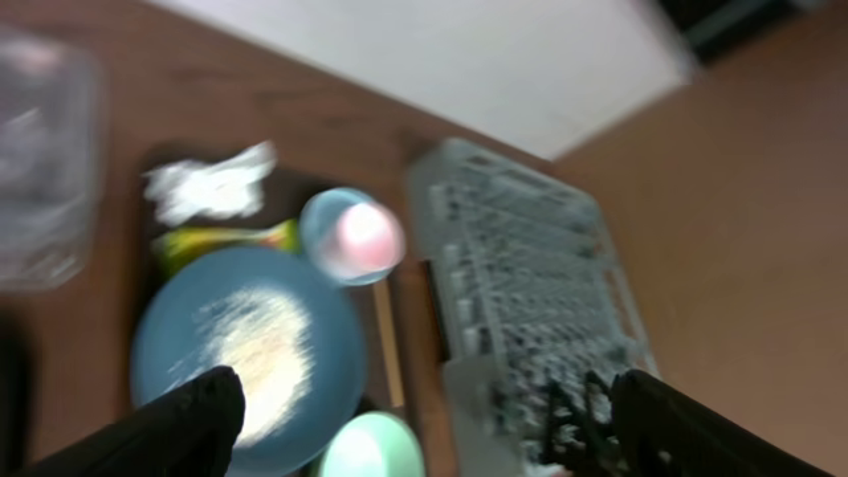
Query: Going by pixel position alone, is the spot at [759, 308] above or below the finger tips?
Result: above
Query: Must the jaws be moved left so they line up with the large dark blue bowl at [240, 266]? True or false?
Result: true
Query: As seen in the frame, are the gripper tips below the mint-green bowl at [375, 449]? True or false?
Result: false
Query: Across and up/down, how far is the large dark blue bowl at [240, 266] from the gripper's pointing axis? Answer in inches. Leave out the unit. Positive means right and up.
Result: [-7.1, -5.3]
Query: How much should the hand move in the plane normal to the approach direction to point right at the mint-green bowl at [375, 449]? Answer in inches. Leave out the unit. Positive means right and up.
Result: [-2.1, -13.0]
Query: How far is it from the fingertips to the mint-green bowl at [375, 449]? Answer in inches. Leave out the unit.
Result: 16.2
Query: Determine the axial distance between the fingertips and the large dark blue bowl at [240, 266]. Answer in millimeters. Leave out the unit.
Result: 291
